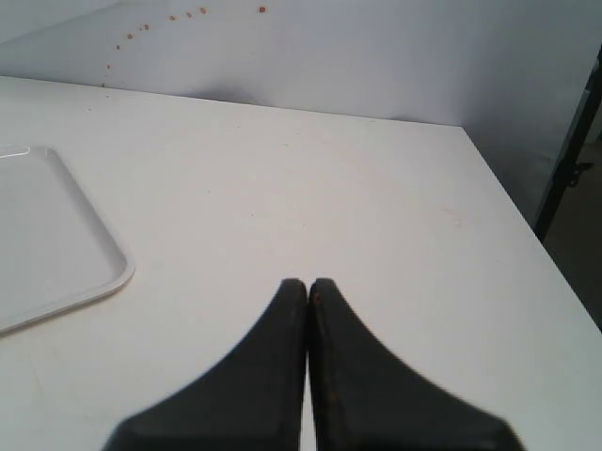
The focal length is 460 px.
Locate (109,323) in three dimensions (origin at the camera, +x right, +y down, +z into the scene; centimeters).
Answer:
(-13.5, 8.2, 33.0)

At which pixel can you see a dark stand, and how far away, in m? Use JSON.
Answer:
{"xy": [577, 149], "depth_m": 0.719}

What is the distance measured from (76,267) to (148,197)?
11.3 cm

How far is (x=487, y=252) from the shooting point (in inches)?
18.06

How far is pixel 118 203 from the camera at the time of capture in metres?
0.452

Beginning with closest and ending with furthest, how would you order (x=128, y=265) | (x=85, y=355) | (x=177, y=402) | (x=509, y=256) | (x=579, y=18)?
1. (x=177, y=402)
2. (x=85, y=355)
3. (x=128, y=265)
4. (x=509, y=256)
5. (x=579, y=18)

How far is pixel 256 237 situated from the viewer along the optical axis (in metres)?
0.433

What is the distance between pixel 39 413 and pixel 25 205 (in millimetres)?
223

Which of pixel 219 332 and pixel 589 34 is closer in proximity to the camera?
pixel 219 332

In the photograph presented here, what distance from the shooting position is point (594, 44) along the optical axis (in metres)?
0.646

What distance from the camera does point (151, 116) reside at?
2.069 feet

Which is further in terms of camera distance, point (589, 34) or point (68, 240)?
point (589, 34)

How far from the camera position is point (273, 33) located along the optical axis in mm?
654

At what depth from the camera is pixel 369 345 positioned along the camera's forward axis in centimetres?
8.3

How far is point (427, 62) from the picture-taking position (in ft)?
2.198

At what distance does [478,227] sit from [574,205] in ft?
1.326

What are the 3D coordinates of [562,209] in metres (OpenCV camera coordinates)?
(0.442, 0.005, 0.791)

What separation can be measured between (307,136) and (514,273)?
320 millimetres
